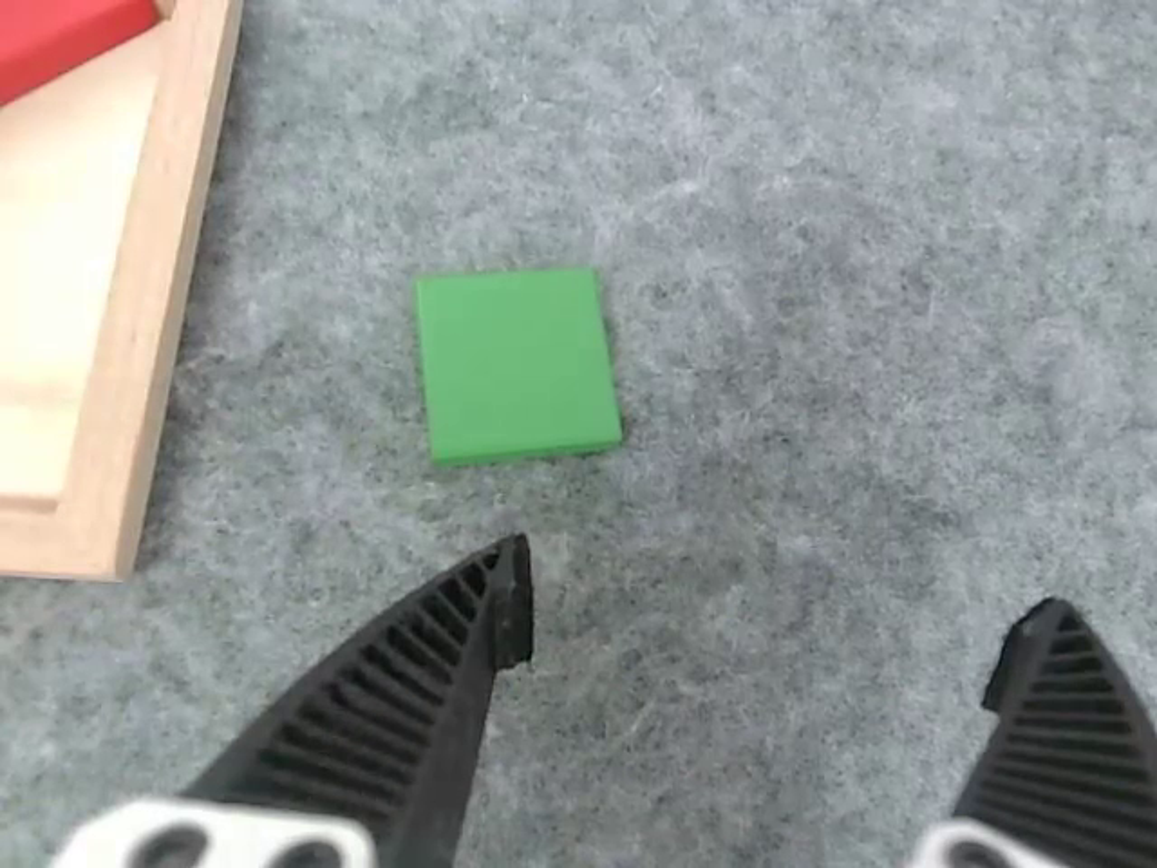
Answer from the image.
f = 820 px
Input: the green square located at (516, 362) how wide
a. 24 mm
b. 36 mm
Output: b
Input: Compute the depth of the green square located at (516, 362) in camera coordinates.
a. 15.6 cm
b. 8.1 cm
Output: a
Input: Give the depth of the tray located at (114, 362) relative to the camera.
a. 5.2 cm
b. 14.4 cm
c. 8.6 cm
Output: b
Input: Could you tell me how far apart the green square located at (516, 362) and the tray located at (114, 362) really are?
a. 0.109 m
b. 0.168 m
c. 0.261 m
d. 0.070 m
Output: d
